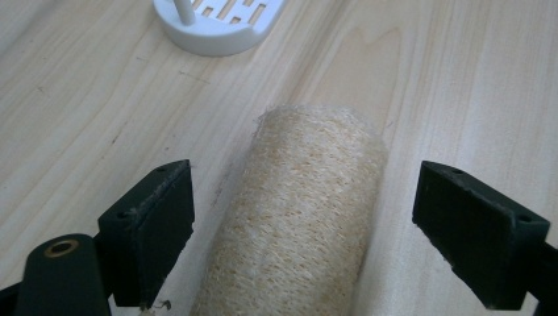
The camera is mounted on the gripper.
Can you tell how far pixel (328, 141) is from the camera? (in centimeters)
8.6

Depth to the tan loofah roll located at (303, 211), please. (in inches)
3.1

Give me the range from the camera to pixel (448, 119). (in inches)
5.8

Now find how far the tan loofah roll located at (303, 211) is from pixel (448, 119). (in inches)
4.3

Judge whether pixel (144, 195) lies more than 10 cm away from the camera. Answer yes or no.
No

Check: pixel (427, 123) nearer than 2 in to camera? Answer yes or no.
No

